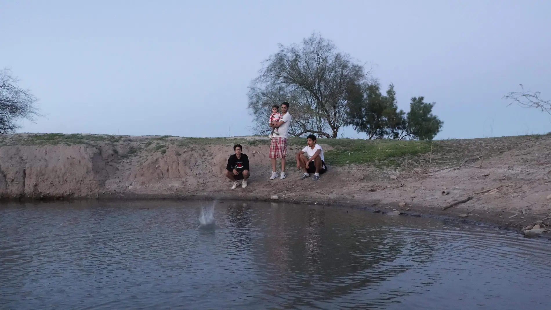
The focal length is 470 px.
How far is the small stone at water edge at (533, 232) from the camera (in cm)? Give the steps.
Edge pixels: (523, 234), (545, 230)
Physical size ≈ 34.0 cm
Size in pixels = sqrt((545 - 523)^2 + (234 - 230)^2) = 22 px
Depth = focal length * physical size / size in pixels = 470 * 34.0 / 22 = 726.4 cm
